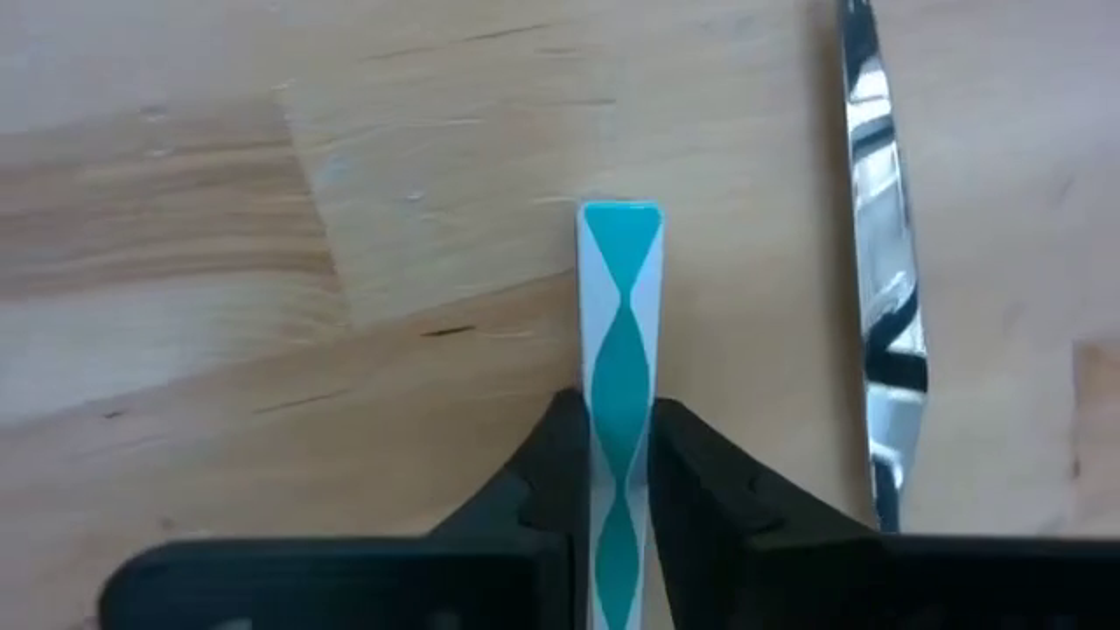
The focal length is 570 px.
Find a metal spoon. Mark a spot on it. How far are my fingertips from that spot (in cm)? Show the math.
Where the fingertips would meet: pixel (617, 419), depth ~ 11.0 cm
Metal spoon: pixel (882, 263), depth ~ 11.3 cm
Ahead = object depth - fingertip depth = 11.3 - 11.0 = 0.3 cm
Right of the fingertips ~ 5.4 cm
Down from the fingertips ~ -3.1 cm
Distance = sqrt(ahead**2 + right**2 + down**2) = sqrt(0.3**2 + 5.4**2 + (-3.1)**2) = 6.2 cm
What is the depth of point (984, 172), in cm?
11.2
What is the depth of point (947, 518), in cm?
12.8
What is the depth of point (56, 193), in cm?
9.8
